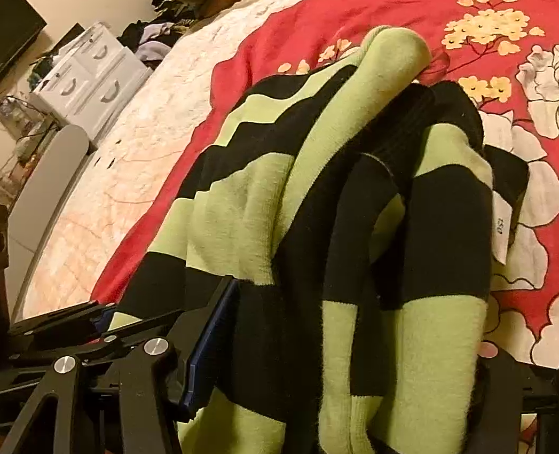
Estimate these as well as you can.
does the camera sit more than 10 inches from the spot at pixel 156,285
Answer:
no
does the camera sit more than 2 inches from the sweater at 345,211
Answer:
yes
does the camera sit more than 2 inches from the spot at pixel 341,134
Answer:
yes
does the camera sit more than 30 inches from the spot at pixel 81,165
Answer:
yes
does the camera sit more than 5.9 inches from the spot at pixel 241,352
Answer:
no
does the camera sit more than 20 inches from the spot at pixel 58,64
Answer:
yes
Work out how far the spot at pixel 64,20 is from the camera's viewpoint. In inches, please.
Answer:
54.0
In the actual world, the sweater at 345,211 is how far from the spot at pixel 241,352 (inches)?
Answer:
2.0
